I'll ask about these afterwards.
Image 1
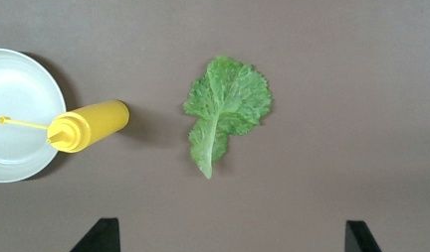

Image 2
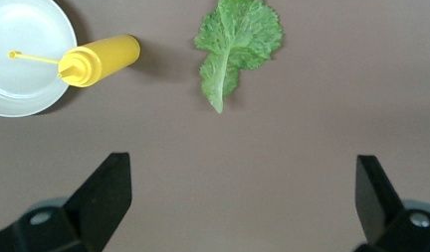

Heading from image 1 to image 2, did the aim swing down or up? down
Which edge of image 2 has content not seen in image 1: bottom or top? bottom
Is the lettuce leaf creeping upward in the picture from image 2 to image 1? no
